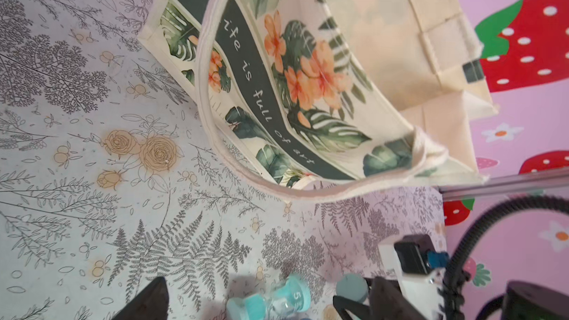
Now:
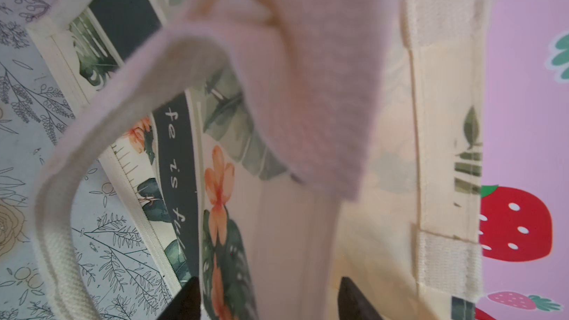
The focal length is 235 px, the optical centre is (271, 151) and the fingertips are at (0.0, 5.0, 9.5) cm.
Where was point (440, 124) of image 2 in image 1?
out of view
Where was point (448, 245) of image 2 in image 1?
[443, 29]
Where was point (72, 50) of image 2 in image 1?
[163, 39]
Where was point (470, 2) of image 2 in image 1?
out of view
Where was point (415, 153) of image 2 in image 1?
out of view
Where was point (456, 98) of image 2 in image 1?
out of view
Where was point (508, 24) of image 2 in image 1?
out of view
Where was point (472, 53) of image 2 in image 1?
out of view
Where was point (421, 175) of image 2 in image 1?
out of view
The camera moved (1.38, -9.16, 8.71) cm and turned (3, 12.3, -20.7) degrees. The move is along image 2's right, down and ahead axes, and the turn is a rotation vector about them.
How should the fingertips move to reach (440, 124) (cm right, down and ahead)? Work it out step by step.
In image 1: out of view, so can't triangulate
Depth by eye ≈ 14.0 cm
Right of the camera = (x − centre x) × depth ÷ focal length = (440 − 271) × 14.0 ÷ 235 = 10.1 cm
Down from the camera = (y − centre y) × depth ÷ focal length = (124 − 151) × 14.0 ÷ 235 = -1.6 cm
From the fingertips = (right, down, depth) − fingertips = (10.1, -1.6, 14.0) − (0.0, 5.0, 9.5) = (10.1, -6.6, 4.5) cm
Between the fingers? no
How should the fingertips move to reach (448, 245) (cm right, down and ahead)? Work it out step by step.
In image 1: (443, 29)
Lens distortion: small, but non-square pixels can throw off triangulation
Depth by eye ≈ 15.9 cm
Right of the camera ≈ 12.0 cm
Down from the camera ≈ 5.9 cm
From the fingertips = (right, down, depth) − fingertips = (12.0, 5.9, 15.9) − (0.0, 5.0, 9.5) = (12.0, 0.9, 6.4) cm
Between the fingers? no
